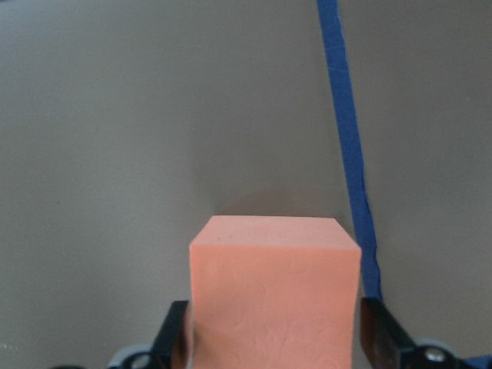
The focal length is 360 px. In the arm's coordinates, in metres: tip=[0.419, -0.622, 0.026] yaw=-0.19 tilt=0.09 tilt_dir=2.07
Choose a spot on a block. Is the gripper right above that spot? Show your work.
Block: pixel (275, 278)
Spot straight below the gripper: (274, 314)
Offset right in the image ~ 0.001 m
Offset up in the image ~ 0.026 m
Image right, in the arm's axes = (cos(yaw), sin(yaw)) = (cos(-0.19), sin(-0.19)) = (0.982, -0.189)
Image up, in the arm's axes = (-sin(yaw), cos(yaw)) = (0.189, 0.982)
Move = offset right * image right + offset up * image up = 0.001 * (0.982, -0.189) + 0.026 * (0.189, 0.982) = (0.006, 0.025) m
New position = tip + move = (0.419, -0.622) + (0.006, 0.025) = (0.425, -0.597) m
Distance to move = sqrt(0.006**2 + 0.025**2) = 0.026 m
Lined up (within 0.02 m)? 0.026 >= 0.02, so no
